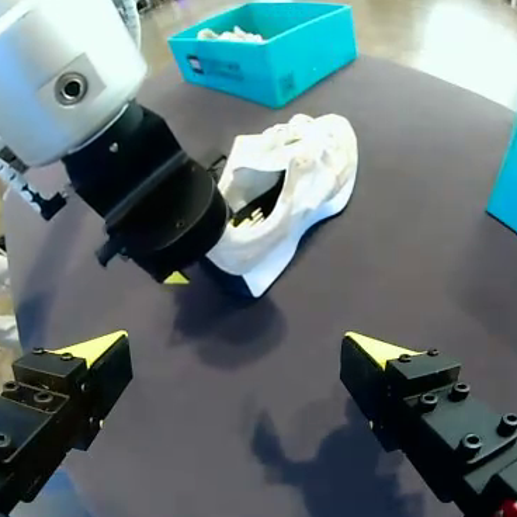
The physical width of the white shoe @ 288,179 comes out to 5.1 inches.
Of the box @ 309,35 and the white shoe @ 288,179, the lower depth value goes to the white shoe.
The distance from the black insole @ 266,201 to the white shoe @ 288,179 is 2.9 inches.
